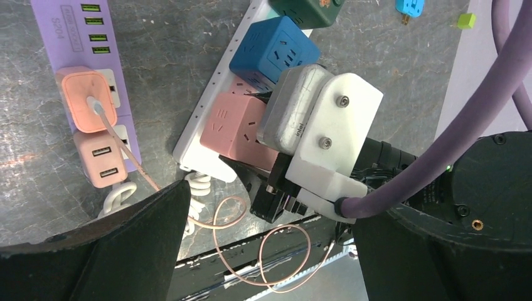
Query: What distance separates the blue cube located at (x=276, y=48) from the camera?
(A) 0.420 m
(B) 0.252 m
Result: B
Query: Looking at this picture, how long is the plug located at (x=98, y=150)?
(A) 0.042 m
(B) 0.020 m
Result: A
